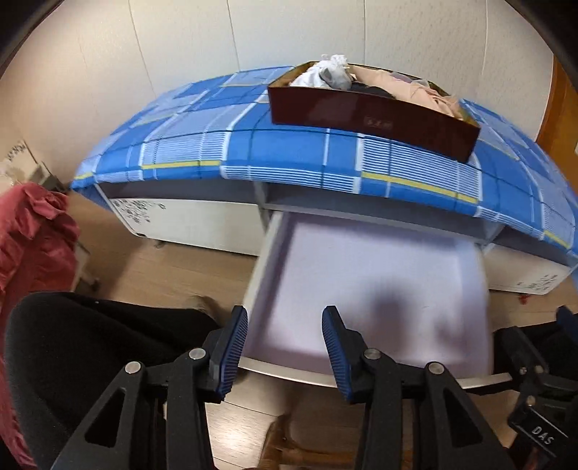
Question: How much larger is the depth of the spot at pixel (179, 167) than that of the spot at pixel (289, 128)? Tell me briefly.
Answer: Approximately 1.7 inches.

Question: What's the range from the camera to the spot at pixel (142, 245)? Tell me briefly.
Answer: The camera is 29.1 inches from the spot at pixel (142, 245).

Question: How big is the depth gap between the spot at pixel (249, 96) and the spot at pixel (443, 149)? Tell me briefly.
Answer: Around 5.8 inches, I think.

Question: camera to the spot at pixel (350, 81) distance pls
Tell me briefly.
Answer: Around 9.4 inches.

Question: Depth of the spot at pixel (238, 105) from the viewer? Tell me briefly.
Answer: The camera is 12.8 inches from the spot at pixel (238, 105).

